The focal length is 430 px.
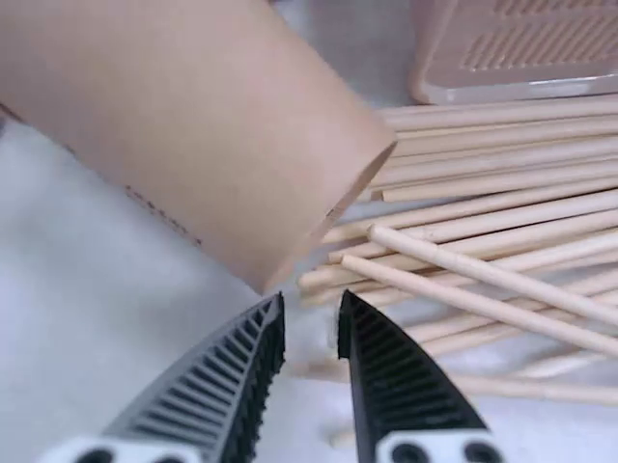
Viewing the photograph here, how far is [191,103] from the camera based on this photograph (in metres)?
0.099

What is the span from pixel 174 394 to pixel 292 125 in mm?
64

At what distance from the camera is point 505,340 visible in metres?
0.157

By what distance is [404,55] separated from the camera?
171mm

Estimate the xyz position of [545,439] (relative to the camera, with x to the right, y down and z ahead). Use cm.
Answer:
(8.3, 7.2, 15.3)

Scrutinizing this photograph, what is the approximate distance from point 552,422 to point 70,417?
169 mm

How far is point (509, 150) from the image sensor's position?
0.532 ft

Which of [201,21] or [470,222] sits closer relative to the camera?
[201,21]

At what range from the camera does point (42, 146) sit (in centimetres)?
16.9

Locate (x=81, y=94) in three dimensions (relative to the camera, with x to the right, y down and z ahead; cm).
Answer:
(-5.2, -3.2, 10.0)

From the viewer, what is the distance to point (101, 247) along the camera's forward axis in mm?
161

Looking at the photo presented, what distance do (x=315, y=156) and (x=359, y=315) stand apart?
47 millimetres

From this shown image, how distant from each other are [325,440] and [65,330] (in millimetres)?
101

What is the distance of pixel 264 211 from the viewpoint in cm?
10.4

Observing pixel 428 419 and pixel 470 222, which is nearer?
pixel 428 419

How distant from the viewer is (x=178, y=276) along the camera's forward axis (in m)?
0.159

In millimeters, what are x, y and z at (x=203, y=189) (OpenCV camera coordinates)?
(-25, -11, 104)

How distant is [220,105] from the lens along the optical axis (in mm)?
99

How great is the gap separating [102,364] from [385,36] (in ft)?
0.530

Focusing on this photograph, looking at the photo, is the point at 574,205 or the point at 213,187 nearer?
the point at 213,187

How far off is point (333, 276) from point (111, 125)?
87 mm
